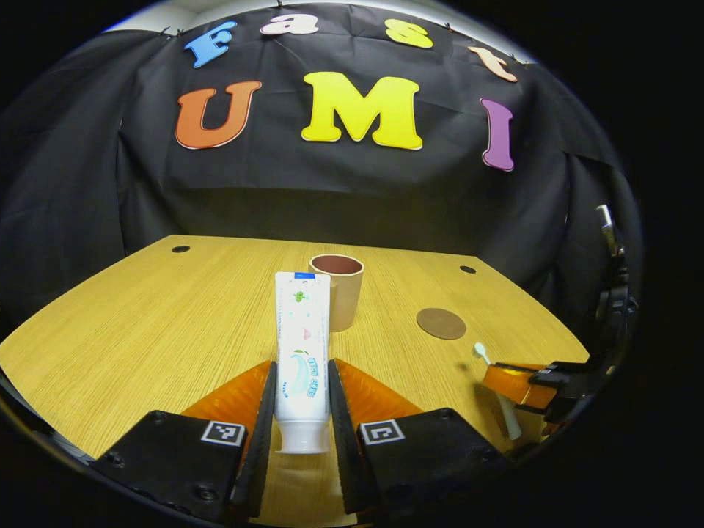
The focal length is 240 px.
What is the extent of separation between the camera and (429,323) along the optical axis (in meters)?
0.36

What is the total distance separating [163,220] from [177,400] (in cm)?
69.8

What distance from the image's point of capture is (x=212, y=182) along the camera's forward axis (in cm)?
54.7

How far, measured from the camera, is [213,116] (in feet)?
1.56

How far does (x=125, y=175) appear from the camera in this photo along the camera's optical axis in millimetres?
443

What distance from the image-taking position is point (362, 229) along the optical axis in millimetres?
666

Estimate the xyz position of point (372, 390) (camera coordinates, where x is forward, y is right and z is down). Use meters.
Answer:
(0.107, 0.014, 0.075)

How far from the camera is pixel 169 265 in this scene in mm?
409

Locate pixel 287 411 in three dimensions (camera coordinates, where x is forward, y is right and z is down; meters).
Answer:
(0.099, -0.030, 0.090)

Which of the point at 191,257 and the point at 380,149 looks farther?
the point at 380,149

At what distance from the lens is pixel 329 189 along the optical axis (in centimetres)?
60.0

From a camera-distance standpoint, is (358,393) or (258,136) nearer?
(358,393)

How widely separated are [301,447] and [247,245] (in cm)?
59.5

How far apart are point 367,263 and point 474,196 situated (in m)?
0.43

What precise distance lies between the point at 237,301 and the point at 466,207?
68.7cm

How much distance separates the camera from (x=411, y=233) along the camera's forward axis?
2.246ft

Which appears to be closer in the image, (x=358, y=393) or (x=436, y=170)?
(x=358, y=393)

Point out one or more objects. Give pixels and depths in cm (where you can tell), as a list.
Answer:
- toothpaste (301,345): 12.6 cm
- cup (338,290): 29.3 cm
- light wooden tabletop (145,330): 21.3 cm
- dim black cloth wall (57,191)
